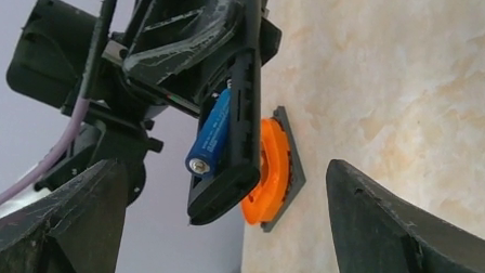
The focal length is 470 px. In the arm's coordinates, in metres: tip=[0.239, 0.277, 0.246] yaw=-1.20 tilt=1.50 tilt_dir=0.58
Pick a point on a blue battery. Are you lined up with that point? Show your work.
Blue battery: at (202, 158)
Going straight down, the gripper lands at: (233, 170)
Gap right in the picture ≈ -0.009 m
Gap up in the picture ≈ 0.005 m
Picture right, in the arm's axes = (cos(yaw), sin(yaw)) = (cos(-1.20), sin(-1.20)) = (0.362, -0.932)
Picture up, in the arm's axes = (-sin(yaw), cos(yaw)) = (0.932, 0.362)
Move = gap right × picture right + gap up × picture up = -0.009 × (0.362, -0.932) + 0.005 × (0.932, 0.362) = (0.001, 0.010) m
Goal = tip + move = (0.239, 0.277) + (0.001, 0.010) = (0.240, 0.287) m
Distance to move = √(0.001² + 0.010²) = 0.010 m
Lined up (within 0.02 m)? 0.010 < 0.02, so yes
